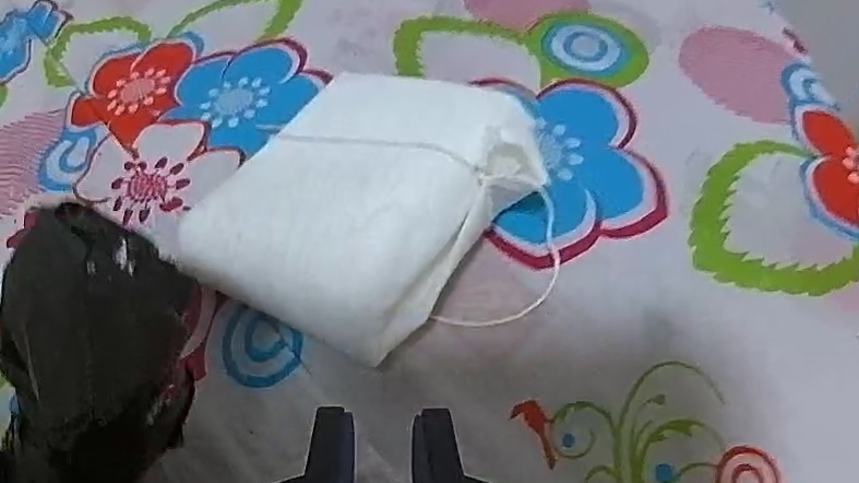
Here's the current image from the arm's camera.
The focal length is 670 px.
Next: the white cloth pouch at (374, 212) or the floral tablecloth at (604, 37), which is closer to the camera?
The white cloth pouch sits closer.
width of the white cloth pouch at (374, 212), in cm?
I'd estimate 9.1 centimetres.
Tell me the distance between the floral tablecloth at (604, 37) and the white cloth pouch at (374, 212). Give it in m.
About 0.144 metres apart.
